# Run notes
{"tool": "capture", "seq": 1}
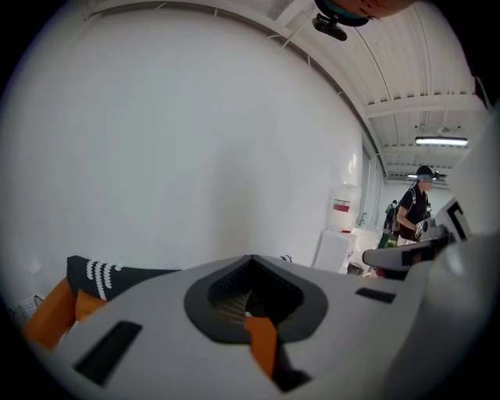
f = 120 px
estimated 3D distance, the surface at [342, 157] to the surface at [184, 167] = 141 cm
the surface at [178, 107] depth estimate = 41 cm
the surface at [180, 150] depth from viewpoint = 46 cm
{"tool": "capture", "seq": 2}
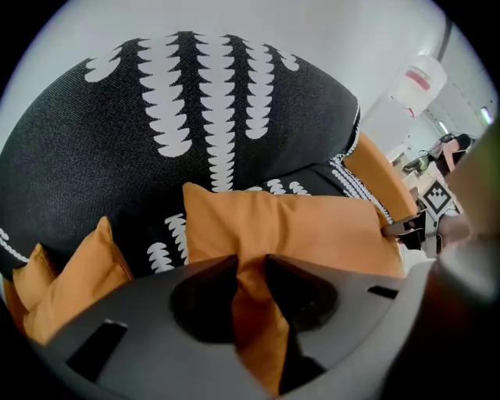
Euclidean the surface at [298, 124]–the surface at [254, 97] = 13 cm
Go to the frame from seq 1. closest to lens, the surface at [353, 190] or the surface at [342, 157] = the surface at [353, 190]
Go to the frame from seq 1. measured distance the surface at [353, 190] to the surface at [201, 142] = 115 cm
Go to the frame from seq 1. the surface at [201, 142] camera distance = 49 cm
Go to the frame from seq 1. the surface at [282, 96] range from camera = 63 cm
